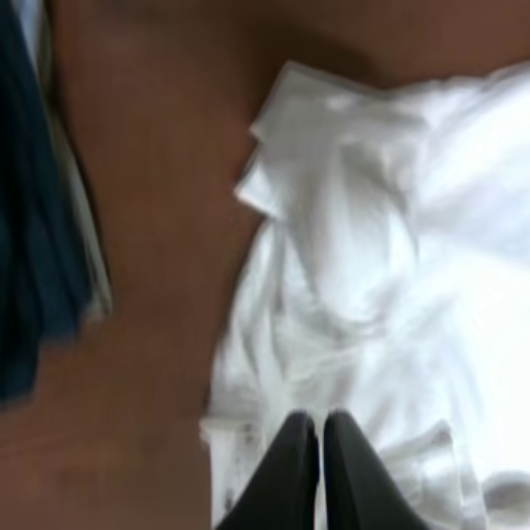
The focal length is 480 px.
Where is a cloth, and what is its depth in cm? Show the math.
Pixel: (514, 286)
Edges: (495, 74), (495, 501)
Apparent span = 501 − 74 = 427 px
Actual span ≈ 24.9 cm
Distance = focal length × actual span / apparent span = 480 × 24.9 / 427 = 28.0 cm
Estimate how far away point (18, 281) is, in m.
0.228
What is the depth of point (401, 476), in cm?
29.0
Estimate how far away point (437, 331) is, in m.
0.275
